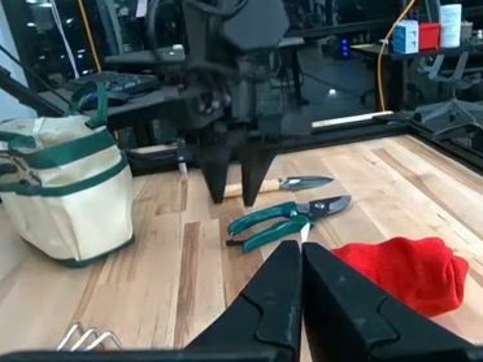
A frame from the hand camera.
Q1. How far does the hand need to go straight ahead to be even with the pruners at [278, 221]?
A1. 38.2cm

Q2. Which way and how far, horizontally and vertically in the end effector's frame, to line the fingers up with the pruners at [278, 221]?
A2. 0.6cm to the right, then 17.0cm down

